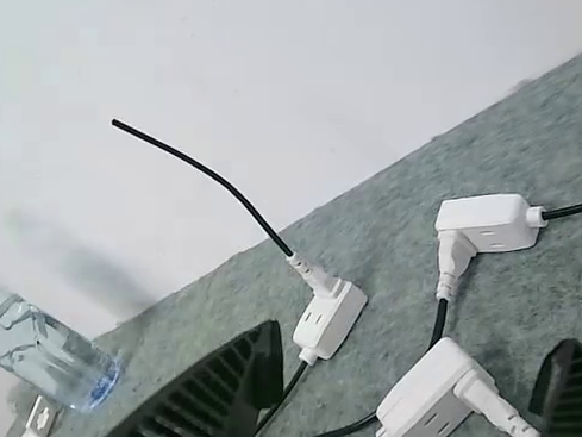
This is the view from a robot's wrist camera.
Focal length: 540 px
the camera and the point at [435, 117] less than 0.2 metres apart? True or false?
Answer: false
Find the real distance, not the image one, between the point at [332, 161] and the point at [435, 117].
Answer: 0.091 metres
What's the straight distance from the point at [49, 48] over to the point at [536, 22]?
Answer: 0.359 metres
